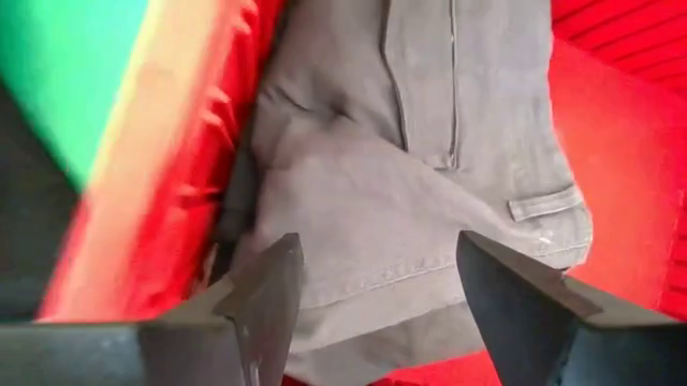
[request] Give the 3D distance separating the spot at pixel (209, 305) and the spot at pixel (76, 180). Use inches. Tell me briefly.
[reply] Roughly 10.7 inches in a straight line.
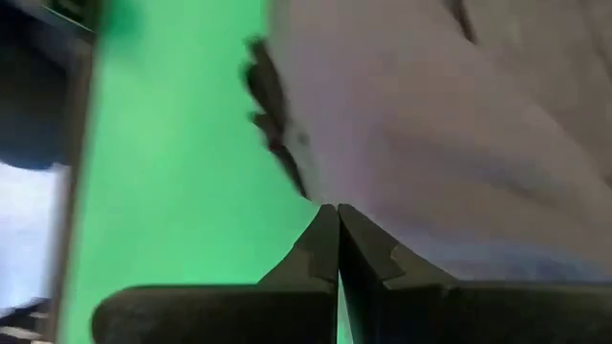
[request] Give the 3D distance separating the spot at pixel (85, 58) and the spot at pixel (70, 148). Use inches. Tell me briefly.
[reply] Roughly 3.4 inches in a straight line.
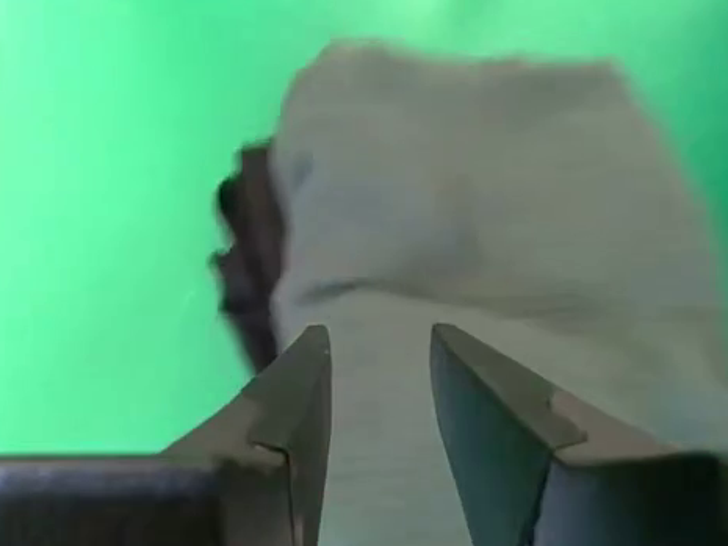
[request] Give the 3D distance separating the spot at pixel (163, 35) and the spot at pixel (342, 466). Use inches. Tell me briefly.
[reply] Roughly 10.4 inches in a straight line.
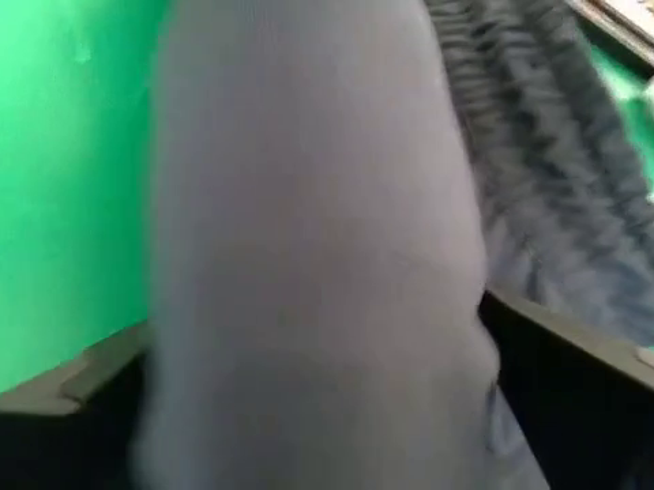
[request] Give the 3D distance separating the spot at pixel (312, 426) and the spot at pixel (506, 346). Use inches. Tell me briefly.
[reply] Roughly 1.9 inches in a straight line.
